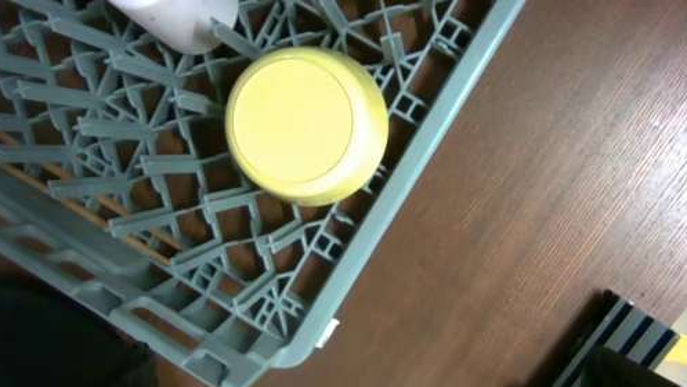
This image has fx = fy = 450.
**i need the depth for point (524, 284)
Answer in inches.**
14.7

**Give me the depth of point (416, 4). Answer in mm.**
351

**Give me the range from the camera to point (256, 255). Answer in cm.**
40.3

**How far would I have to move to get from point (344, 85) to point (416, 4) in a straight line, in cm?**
11.2

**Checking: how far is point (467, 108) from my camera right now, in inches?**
14.5

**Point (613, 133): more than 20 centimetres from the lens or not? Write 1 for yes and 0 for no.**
1

